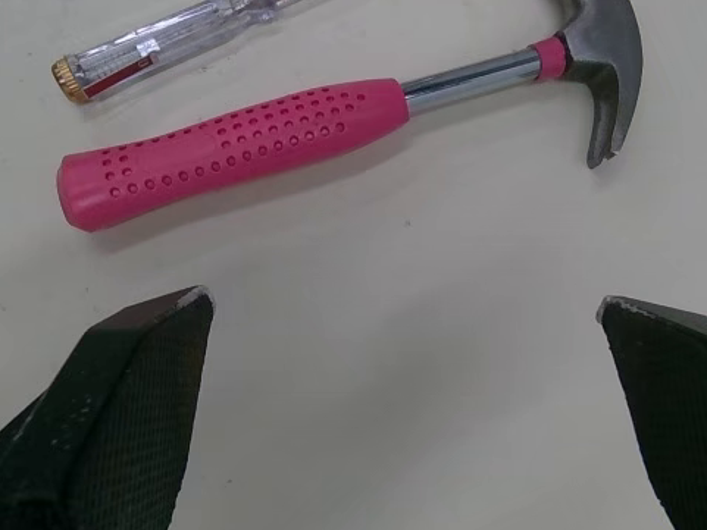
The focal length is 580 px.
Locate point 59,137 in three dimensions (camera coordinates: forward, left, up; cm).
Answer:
(17.2, 8.8, 3.8)

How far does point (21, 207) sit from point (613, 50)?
0.601ft

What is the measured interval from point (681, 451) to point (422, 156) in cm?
12.2

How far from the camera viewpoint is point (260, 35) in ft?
0.592

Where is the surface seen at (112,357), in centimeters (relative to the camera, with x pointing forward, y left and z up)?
(6.8, 2.8, -1.1)

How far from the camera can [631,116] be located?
6.83 inches

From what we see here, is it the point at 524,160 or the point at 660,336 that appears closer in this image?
the point at 660,336

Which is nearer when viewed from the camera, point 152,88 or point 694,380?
point 694,380

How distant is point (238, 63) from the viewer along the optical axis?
0.587ft

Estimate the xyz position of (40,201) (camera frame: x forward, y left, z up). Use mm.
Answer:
(169, 92, 18)

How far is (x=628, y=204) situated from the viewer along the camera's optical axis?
7.20 inches

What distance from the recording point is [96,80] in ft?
0.549

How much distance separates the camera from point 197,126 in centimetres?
16.4

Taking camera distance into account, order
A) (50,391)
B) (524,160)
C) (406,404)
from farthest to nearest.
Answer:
(524,160)
(406,404)
(50,391)

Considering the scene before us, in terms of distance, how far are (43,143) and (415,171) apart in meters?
0.112

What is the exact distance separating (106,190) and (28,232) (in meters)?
0.032

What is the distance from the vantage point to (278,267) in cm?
17.2

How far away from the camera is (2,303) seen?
0.164m

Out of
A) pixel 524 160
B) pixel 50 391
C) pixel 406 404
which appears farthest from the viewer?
pixel 524 160

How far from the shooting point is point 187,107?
0.176 metres

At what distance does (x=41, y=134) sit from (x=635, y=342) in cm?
16.8

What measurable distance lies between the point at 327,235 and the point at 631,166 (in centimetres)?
10.3

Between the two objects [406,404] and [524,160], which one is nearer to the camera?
[406,404]
